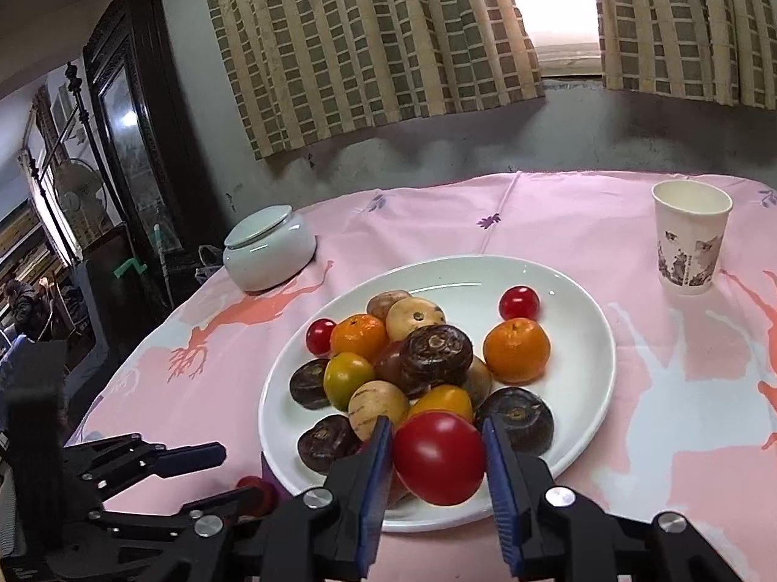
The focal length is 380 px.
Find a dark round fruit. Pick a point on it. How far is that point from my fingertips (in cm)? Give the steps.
Where the fingertips would meet: pixel (443, 435), depth ≈ 12.9 cm
Dark round fruit: pixel (528, 419), depth ≈ 19.9 cm
Ahead = object depth - fingertip depth = 19.9 - 12.9 = 7.0 cm
Right of the fingertips ≈ 4.7 cm
Down from the fingertips ≈ 1.2 cm
Straight-line distance = sqrt(ahead^2 + right^2 + down^2) = sqrt(7.0^2 + 4.7^2 + 1.2^2) = 8.5 cm
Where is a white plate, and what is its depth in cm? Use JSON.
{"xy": [575, 384], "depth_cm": 23.1}
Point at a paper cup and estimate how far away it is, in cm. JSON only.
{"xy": [688, 231], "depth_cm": 23.5}
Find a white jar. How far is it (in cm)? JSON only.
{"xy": [273, 242], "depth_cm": 44.5}
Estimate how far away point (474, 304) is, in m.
0.325
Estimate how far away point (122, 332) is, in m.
1.374
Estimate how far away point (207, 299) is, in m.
0.491
